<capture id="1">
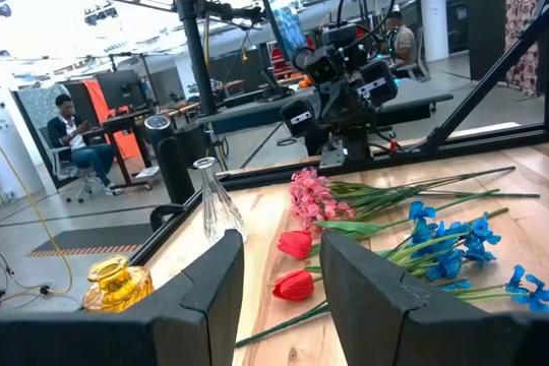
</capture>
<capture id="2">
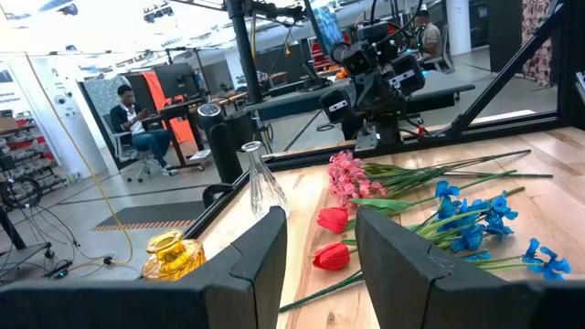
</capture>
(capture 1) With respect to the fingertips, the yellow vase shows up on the left side of the frame.
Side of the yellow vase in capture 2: left.
